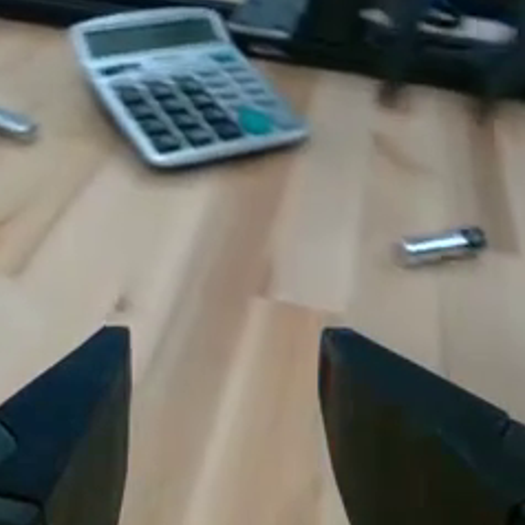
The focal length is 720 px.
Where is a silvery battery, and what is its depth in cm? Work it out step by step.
Location: (459, 243)
Edges: (395, 254), (485, 239)
Size in pixels = sqrt((485 - 395)**2 + (254 - 239)**2) = 91 px
Actual size ~ 5.1 cm
Depth = focal length * actual size / size in pixels = 720 * 5.1 / 91 = 40.4 cm
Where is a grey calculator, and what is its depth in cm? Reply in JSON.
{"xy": [190, 100], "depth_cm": 47.9}
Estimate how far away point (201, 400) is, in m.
0.30
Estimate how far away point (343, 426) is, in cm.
9.5
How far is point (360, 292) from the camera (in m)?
0.36
